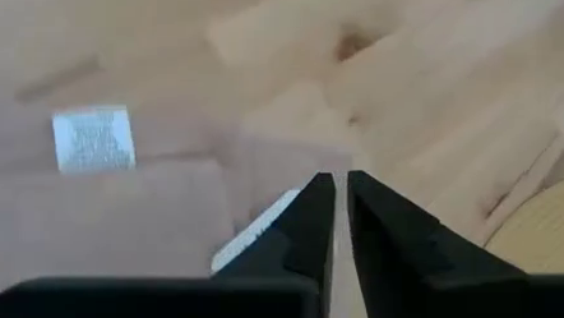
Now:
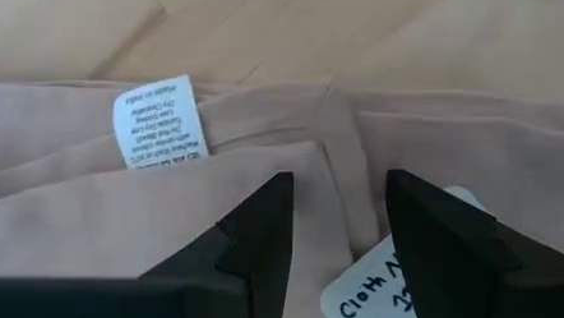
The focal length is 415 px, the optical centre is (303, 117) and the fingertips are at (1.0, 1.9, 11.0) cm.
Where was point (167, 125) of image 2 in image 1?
[105, 143]
